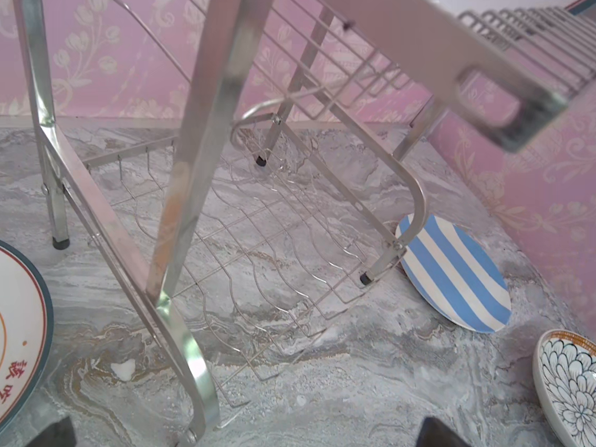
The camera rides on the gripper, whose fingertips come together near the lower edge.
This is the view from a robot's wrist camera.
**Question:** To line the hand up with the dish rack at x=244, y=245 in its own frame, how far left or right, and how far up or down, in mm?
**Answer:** 1 left; 126 down

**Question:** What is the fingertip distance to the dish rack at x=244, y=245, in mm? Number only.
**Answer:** 362

